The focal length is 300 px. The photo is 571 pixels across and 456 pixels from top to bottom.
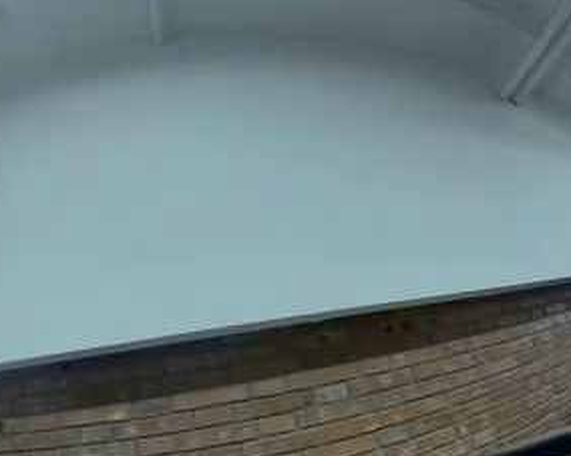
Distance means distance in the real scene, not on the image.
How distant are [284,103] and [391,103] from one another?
0.547m

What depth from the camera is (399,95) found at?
158.5 centimetres

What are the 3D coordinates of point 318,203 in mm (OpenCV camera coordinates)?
(110, -82, 1049)

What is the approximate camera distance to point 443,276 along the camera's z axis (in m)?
0.979

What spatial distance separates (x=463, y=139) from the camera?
58.86 inches

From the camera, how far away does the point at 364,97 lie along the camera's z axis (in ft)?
4.913

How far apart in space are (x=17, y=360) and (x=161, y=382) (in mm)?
426

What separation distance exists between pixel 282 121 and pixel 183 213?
0.587 meters

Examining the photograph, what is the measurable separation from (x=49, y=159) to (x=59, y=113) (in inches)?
11.80

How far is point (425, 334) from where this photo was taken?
3.244ft

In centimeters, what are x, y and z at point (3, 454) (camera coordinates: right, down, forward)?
(-88.1, 61.5, 52.4)

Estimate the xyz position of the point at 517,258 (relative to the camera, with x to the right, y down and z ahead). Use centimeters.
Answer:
(96.0, 6.4, 111.9)

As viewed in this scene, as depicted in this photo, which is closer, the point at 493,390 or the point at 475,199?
the point at 493,390

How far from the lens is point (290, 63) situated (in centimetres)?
156.5

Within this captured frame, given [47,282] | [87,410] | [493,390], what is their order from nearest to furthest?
[87,410] → [47,282] → [493,390]

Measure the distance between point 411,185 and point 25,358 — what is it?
142.0 cm

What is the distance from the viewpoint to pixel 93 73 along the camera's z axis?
1.357 metres

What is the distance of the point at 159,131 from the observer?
1.145m

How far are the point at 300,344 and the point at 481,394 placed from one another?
71.1 centimetres

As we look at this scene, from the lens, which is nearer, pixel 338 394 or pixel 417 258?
pixel 338 394

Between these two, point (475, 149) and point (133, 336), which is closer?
point (133, 336)

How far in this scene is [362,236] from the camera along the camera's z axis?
100.6 cm

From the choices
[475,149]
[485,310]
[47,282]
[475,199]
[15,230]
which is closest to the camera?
[47,282]
